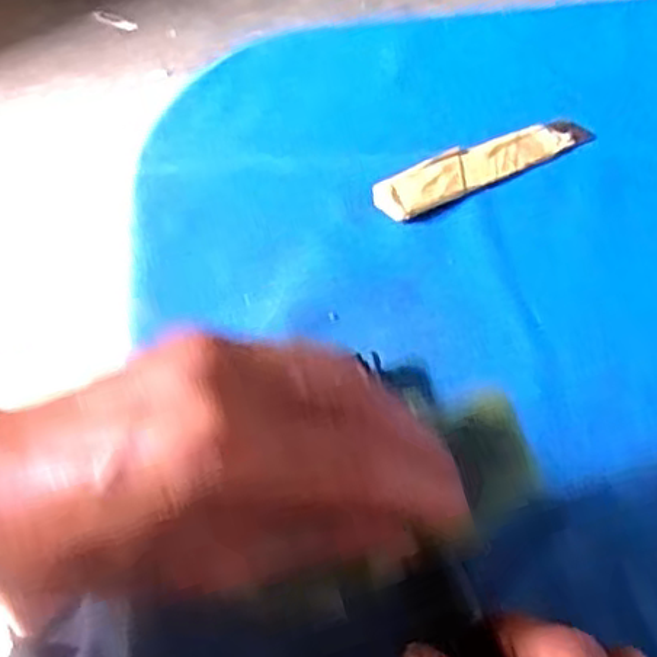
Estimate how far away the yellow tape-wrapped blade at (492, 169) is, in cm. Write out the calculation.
Opposite edges: (377, 208), (574, 122)
True size: about 10.1 cm
Apparent size = sqrt((574 - 377)^2 + (208 - 122)^2) = 215 px
Focal length: about 870 px
Distance from the camera = focal length * true size / apparent size = 870 * 10.1 / 215 = 40.9 cm
